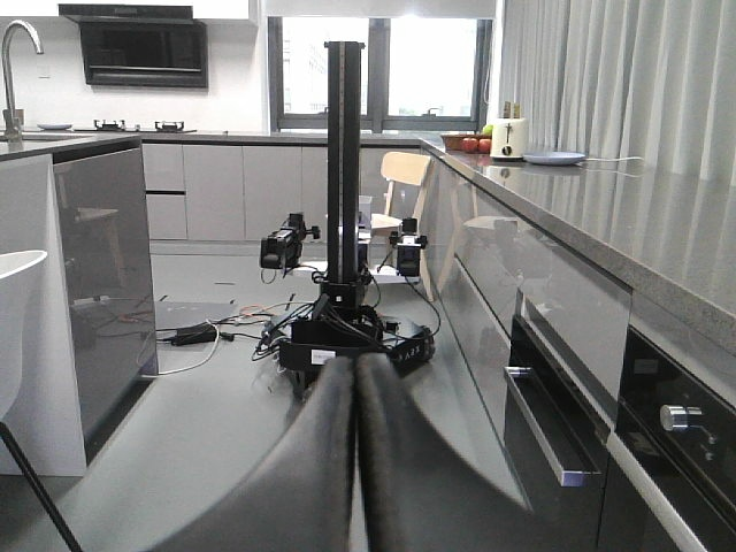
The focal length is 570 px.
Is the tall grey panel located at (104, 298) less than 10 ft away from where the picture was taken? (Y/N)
Y
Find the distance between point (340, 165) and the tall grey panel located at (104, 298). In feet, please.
3.0 ft
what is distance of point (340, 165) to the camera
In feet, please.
6.7 ft
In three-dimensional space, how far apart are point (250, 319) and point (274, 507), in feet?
9.3 ft
